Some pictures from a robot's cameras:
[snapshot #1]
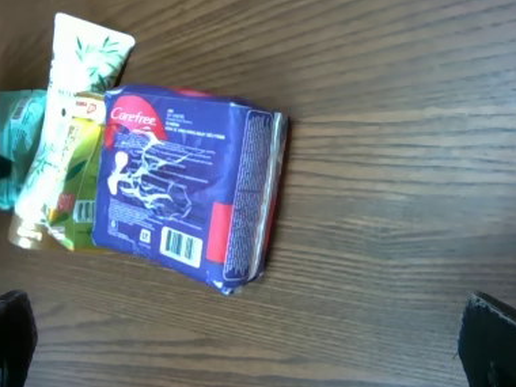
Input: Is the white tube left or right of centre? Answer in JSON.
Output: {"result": "left"}
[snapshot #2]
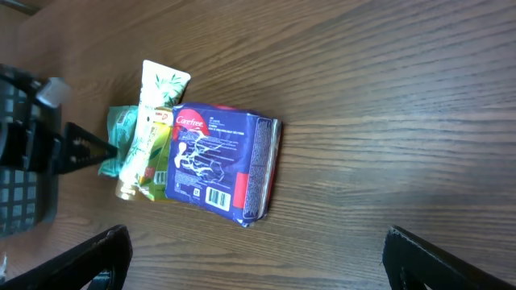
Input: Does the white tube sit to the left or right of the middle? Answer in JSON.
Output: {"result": "left"}
